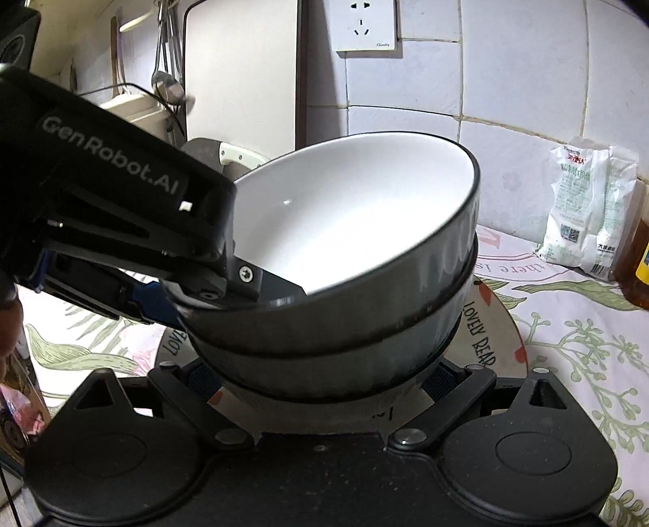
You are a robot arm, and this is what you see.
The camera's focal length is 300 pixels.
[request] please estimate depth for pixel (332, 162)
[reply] 13.8 centimeters
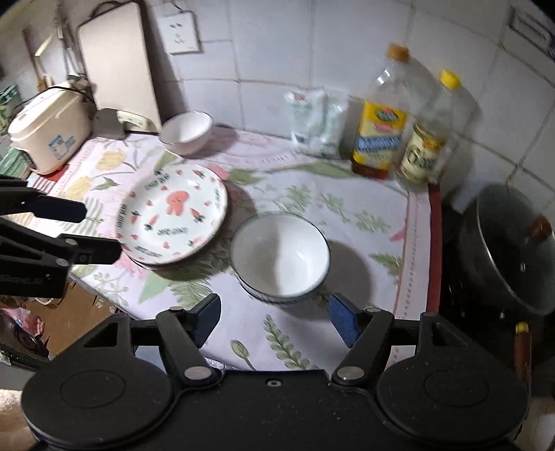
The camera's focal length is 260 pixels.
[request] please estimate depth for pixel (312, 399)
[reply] 5.0 centimeters
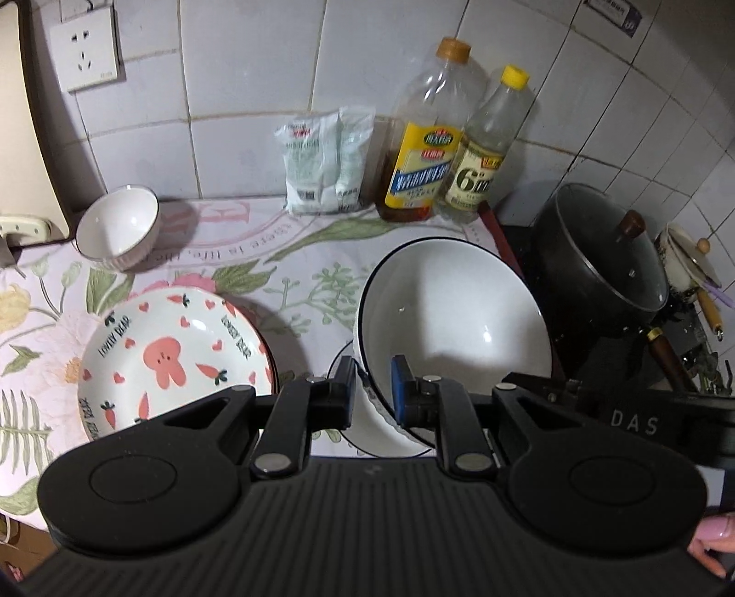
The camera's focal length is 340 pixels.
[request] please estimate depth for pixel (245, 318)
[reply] 30.0 centimeters
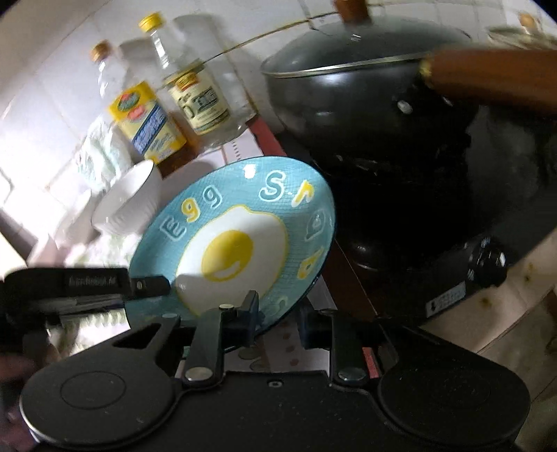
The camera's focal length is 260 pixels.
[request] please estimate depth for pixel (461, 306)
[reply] 22.5 centimeters
